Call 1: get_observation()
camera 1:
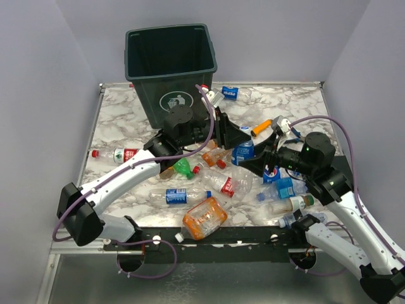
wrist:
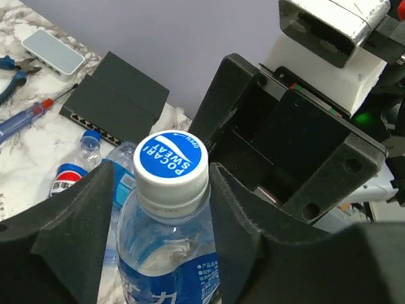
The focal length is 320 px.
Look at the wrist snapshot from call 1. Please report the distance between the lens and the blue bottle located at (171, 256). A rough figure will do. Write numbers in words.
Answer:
five inches
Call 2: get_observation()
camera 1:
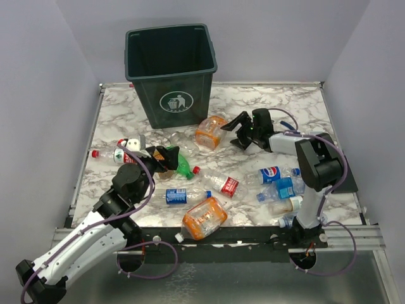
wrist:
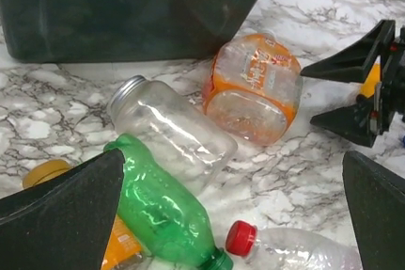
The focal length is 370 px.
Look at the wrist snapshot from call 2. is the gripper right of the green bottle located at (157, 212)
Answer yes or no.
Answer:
yes
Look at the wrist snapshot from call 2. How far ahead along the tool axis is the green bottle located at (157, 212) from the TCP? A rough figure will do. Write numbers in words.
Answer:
two inches
